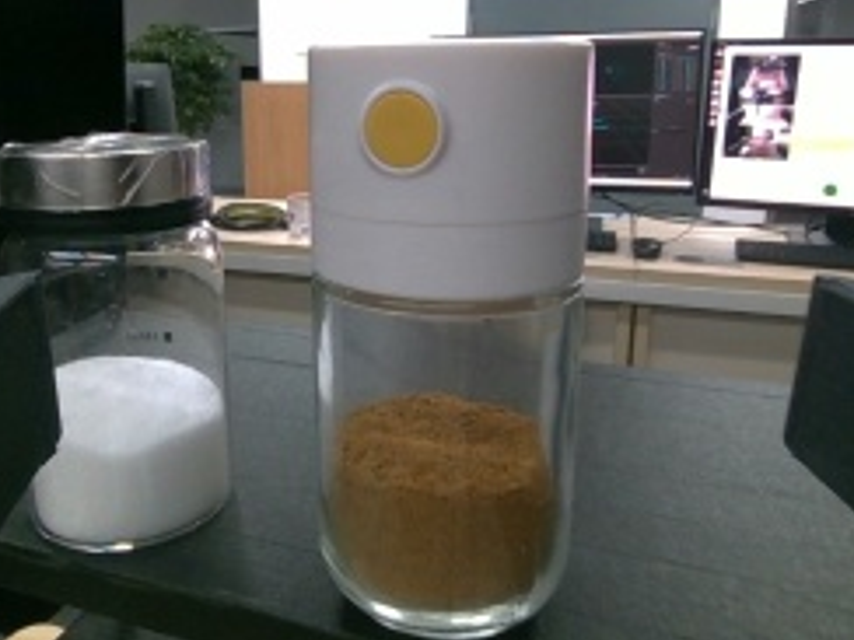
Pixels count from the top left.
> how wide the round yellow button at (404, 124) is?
15mm
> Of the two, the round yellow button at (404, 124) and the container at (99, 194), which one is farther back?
The container
